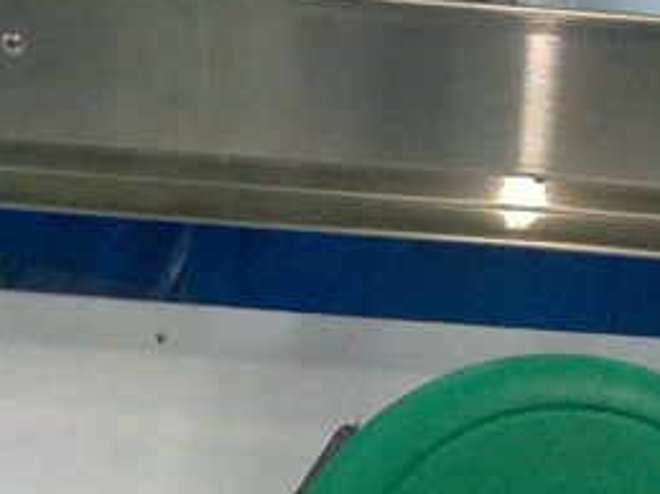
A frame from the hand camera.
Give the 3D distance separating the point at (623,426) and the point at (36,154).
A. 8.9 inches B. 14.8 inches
B
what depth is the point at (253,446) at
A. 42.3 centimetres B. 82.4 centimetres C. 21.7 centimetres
A
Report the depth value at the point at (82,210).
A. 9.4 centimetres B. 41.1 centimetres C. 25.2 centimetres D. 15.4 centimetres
B
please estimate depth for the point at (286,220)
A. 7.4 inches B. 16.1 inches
B
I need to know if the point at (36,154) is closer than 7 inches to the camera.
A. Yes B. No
B
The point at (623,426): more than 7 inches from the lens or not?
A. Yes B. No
B
